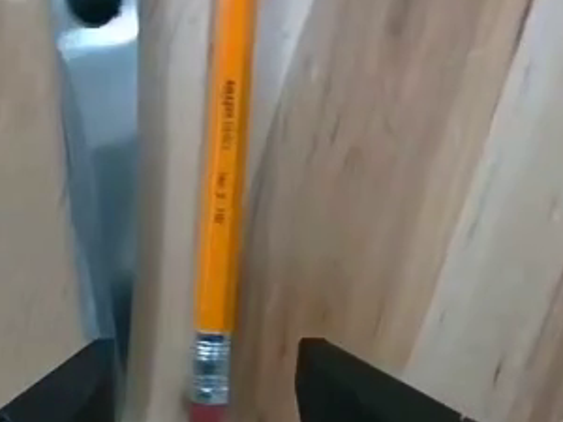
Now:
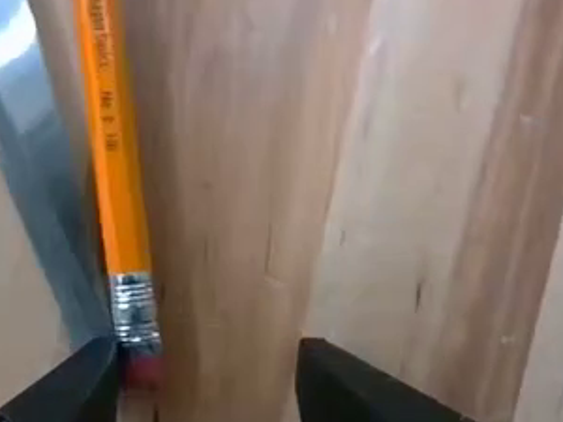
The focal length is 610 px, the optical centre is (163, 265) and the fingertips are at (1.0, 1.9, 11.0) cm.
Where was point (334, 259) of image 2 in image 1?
[432, 335]
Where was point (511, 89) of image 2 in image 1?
out of view
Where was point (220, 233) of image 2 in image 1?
[340, 305]
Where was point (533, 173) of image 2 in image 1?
out of view
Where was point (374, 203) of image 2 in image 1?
[471, 293]
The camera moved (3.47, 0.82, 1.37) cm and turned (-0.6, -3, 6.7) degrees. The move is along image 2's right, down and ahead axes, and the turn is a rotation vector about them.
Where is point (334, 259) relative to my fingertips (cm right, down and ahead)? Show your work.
In image 1: (432, 335)
Lens distortion: small
With the camera's turn undone = (432, 335) rotated by (0.6, 3, -6.7) degrees = (477, 296)
Parallax in x = 477 − 334 = 143 px
Pixels from centre = 477 − 163 = 314 px
Depth = (focal length × move right − pixels from centre × move ahead) / parallax = (610 × 3.47 − 314 × 1.37) / 143 = (2116.7 − 430.18) / 143 = 1686.52 / 143 = 11.8 cm
Right of the camera = (x − centre x) × depth / focal length = (334 − 163) × 11.8 / 610 = 3.3 cm
Down from the camera = (y − centre y) × depth / focal length = (259 − 265) × 11.8 / 610 = -0.1 cm
Offset = (right, down, depth) − fingertips = (3.3, -0.1, 11.8) − (1.0, 1.9, 11.0) = (2.3, -2.0, 0.8) cm
Would the fingertips close on that exact spot? maybe
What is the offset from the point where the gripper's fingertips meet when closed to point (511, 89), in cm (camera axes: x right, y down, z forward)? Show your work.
In image 1: out of view, so can't triangulate
Depth by eye ≈ 11.5 cm
Right of the camera = (x − centre x) × depth / focal length = (511 − 163) × 11.5 / 610 = 6.6 cm
Down from the camera = (y − centre y) × depth / focal length = (89 − 265) × 11.5 / 610 = -3.3 cm
Offset = (right, down, depth) − fingertips = (6.6, -3.3, 11.5) − (1.0, 1.9, 11.0) = (5.6, -5.2, 0.5) cm
Would the fingertips close on that exact spot? no
